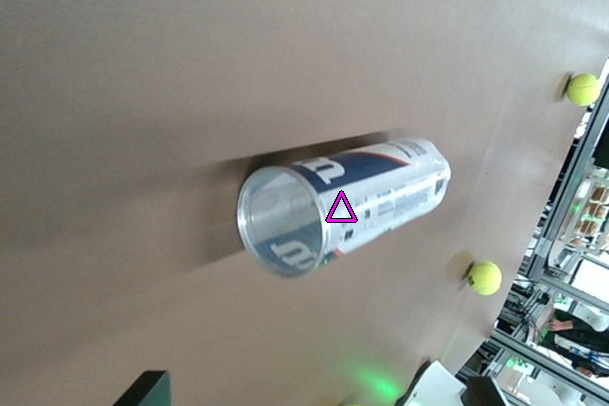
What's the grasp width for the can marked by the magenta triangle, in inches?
The width across the can marked by the magenta triangle works out to 2.8 inches.
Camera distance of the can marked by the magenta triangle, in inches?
The can marked by the magenta triangle has a depth from the camera of 13.2 inches.
